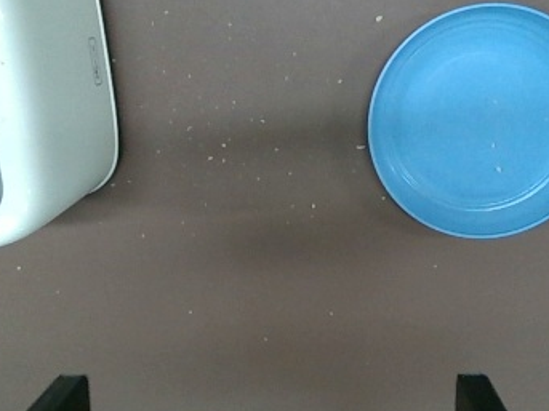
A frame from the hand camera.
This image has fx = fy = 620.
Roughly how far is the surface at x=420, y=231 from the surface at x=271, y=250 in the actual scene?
roughly 137 mm
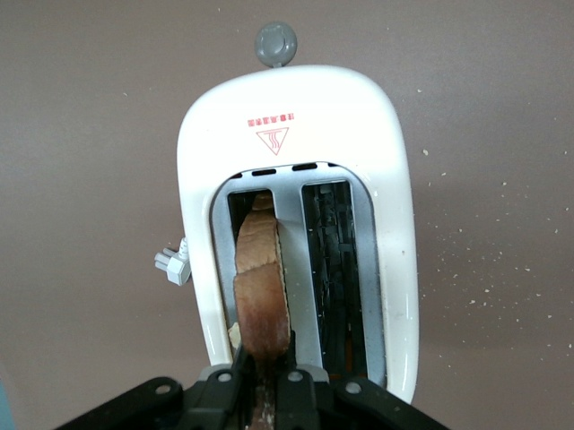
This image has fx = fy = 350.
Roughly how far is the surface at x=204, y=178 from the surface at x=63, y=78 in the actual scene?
roughly 287 mm
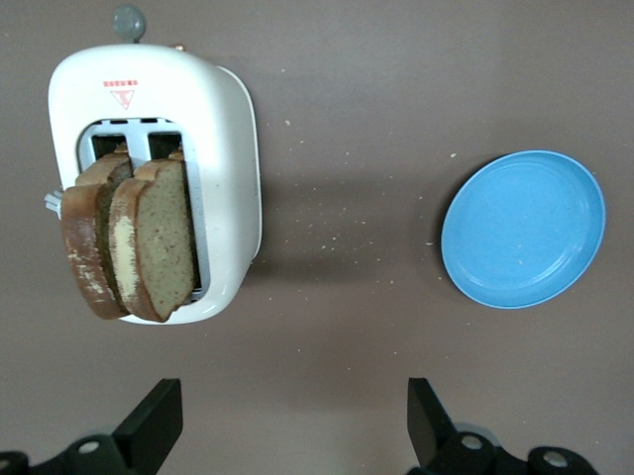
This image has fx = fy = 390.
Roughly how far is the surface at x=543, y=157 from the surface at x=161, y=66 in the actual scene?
roughly 408 mm
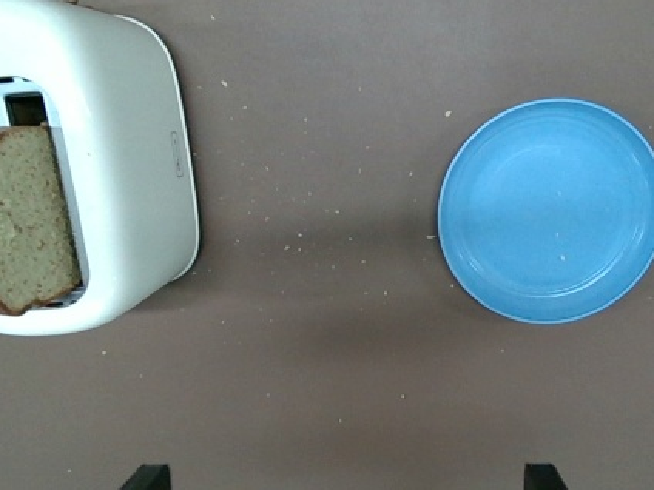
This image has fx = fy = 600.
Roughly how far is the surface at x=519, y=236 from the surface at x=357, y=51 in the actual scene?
roughly 217 mm
